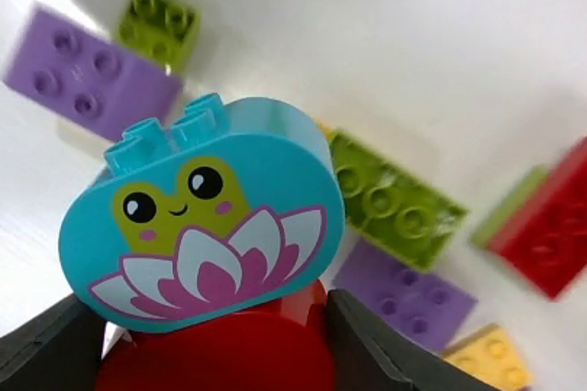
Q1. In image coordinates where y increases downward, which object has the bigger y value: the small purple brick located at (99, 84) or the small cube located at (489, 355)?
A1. The small cube.

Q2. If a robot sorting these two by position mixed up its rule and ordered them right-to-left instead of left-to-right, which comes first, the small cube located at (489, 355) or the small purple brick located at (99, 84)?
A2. The small cube.

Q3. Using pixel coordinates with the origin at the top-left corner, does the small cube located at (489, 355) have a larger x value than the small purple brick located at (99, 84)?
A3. Yes.

